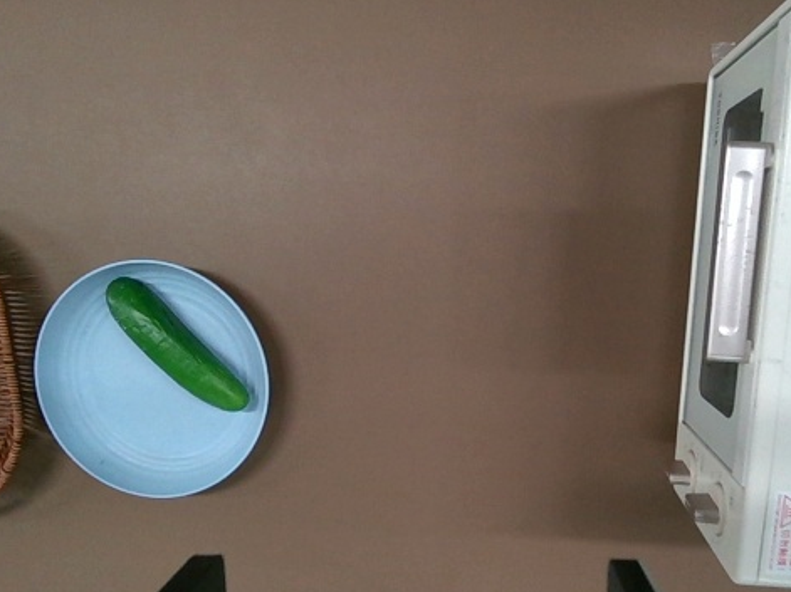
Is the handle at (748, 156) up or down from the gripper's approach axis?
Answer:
up
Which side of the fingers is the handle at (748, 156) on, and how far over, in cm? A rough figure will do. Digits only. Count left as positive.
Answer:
-17
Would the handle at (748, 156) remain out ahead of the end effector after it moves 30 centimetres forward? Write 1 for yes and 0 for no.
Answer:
0
